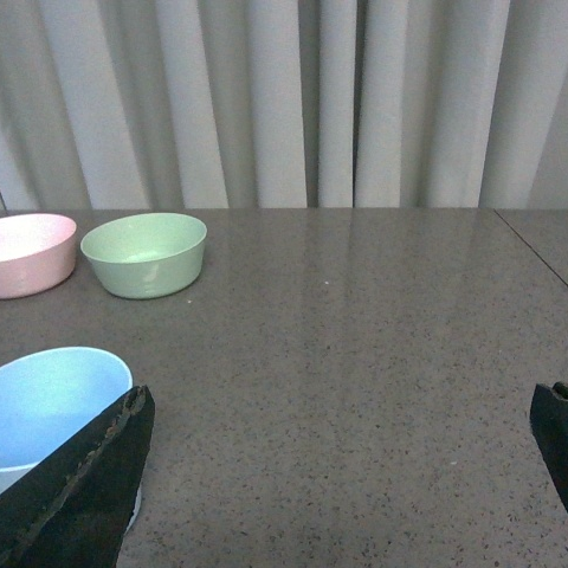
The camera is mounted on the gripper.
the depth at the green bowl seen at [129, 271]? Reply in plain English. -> Looks like 16.2 inches.
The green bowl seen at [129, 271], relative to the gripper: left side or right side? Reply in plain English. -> From what I can see, left.
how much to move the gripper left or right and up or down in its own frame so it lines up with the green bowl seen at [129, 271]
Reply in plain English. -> Shift 6.0 inches left and 4.8 inches down.
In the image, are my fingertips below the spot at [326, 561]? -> No.
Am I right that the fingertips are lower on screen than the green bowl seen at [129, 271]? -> Yes.
